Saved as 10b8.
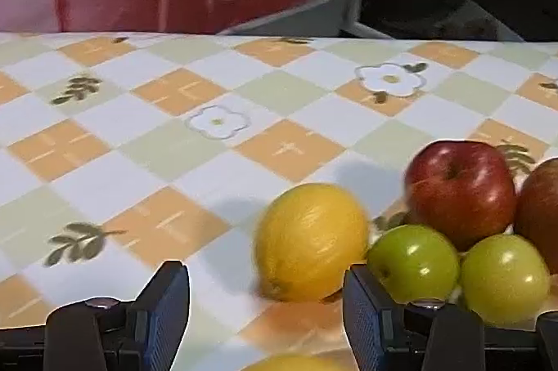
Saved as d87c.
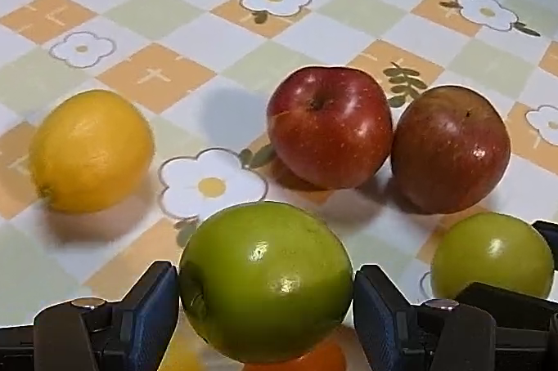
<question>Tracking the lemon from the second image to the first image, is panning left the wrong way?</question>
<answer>yes</answer>
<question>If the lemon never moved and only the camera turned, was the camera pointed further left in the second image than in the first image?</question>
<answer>no</answer>
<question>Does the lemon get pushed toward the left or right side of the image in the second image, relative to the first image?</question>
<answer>left</answer>
